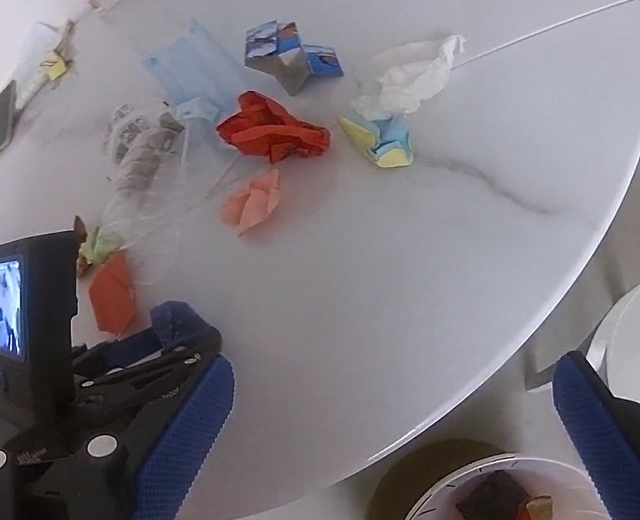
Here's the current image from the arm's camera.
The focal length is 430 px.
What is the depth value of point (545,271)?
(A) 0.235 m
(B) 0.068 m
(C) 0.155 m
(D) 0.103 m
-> A
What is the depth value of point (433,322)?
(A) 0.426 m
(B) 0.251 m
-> B
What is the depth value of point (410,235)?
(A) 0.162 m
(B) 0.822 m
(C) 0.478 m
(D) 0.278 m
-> D
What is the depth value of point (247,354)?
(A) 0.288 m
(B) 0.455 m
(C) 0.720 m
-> A
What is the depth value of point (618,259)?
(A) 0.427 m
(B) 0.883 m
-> B
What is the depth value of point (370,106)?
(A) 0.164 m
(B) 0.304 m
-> B
